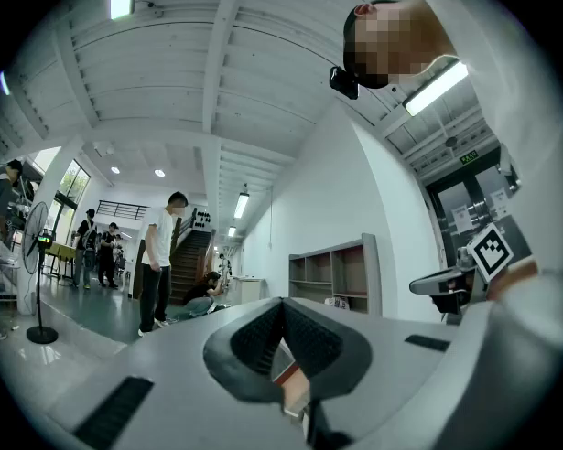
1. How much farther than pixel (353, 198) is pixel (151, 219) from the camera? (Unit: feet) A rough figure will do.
6 ft.
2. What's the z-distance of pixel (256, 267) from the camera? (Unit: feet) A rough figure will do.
10 ft.
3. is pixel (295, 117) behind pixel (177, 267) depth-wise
Nope.
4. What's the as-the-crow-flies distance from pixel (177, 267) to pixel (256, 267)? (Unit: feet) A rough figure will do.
8 ft.
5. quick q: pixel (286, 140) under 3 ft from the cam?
Nope.
